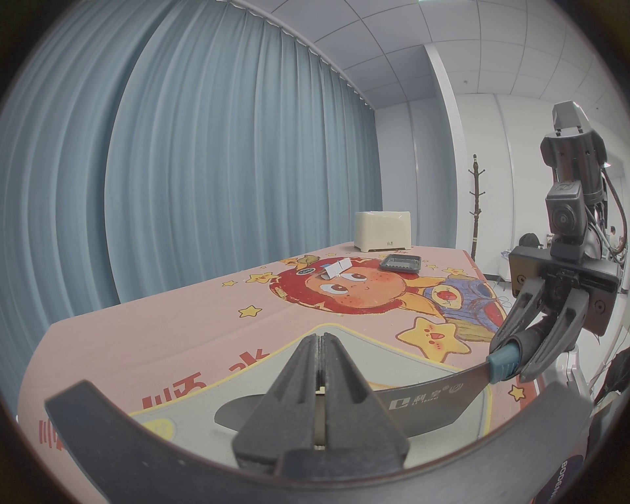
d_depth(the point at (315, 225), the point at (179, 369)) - 54.2 inches
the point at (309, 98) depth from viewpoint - 49.3 inches
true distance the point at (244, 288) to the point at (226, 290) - 1.6 inches
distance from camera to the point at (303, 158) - 50.7 inches
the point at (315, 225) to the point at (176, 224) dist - 41.8 inches
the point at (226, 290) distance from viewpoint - 13.2 inches
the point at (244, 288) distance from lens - 13.7 inches
